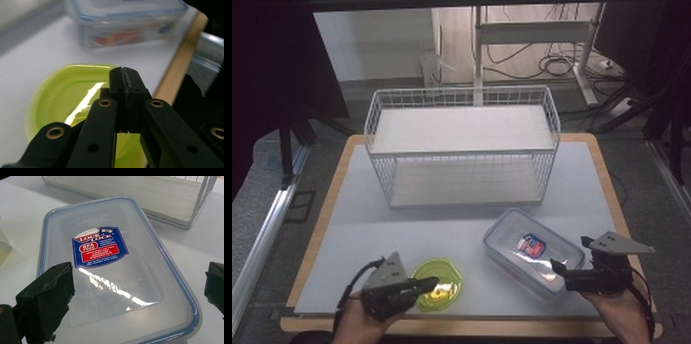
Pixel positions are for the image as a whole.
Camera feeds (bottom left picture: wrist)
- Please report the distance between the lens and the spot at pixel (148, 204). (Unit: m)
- Close to 0.289 m.
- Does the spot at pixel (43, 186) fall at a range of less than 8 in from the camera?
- No.
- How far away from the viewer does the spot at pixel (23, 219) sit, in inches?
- The depth is 13.0 in.
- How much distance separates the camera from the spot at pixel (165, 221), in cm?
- That's 26.9 cm.
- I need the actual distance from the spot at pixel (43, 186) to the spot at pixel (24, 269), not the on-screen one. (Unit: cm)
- roughly 27.3 cm
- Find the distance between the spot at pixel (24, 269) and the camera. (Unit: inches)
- 9.7 in.
